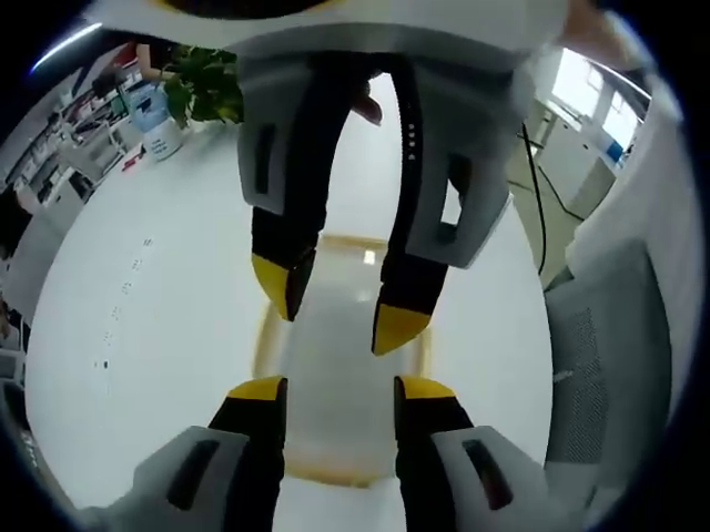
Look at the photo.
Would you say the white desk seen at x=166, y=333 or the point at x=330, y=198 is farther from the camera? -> The point at x=330, y=198
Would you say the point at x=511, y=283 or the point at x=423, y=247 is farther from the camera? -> The point at x=511, y=283
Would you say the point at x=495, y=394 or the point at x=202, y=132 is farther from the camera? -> The point at x=202, y=132
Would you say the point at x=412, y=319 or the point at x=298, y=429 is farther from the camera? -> The point at x=298, y=429
